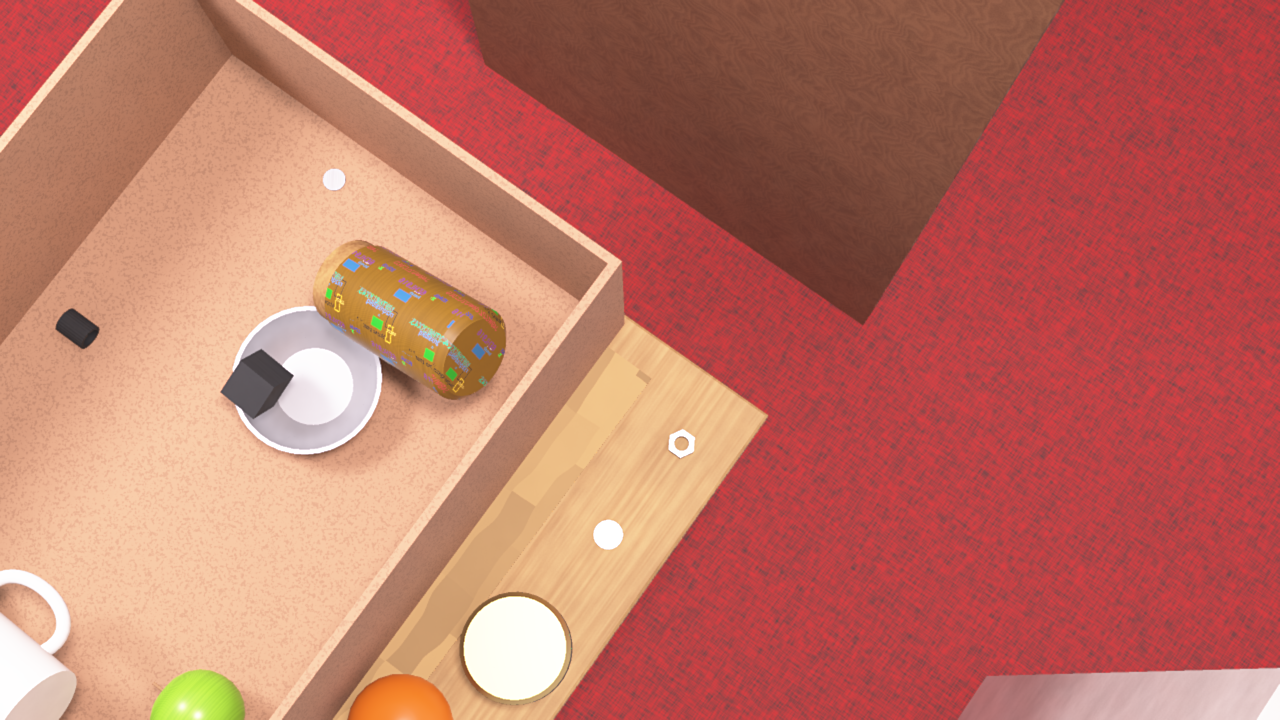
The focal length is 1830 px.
Looking at this photo, what's the depth of the spot at [299, 506], in feet? Digits only.
4.7
Give me the depth of the bowl located at [317, 385]. Use feet. Digits only.
4.8
From the camera's viewpoint, is the coin located at [608, 534] closer in than the spot at [35, 78]?
yes
The cube located at [256, 383] closer than 6 feet to the lens?
yes
The spot at [257, 533] — depth, in feet? Digits only.
4.7
What is the Euclidean distance between the spot at [299, 506] and the bowl located at [317, 385], in feet? Digits only.
0.3
Depth comparison between the spot at [97, 128] and the spot at [841, 713]: which is farther?
spot at [841, 713]
At what distance from the camera does the spot at [1266, 322] appear, in feet? Digits only.
7.2
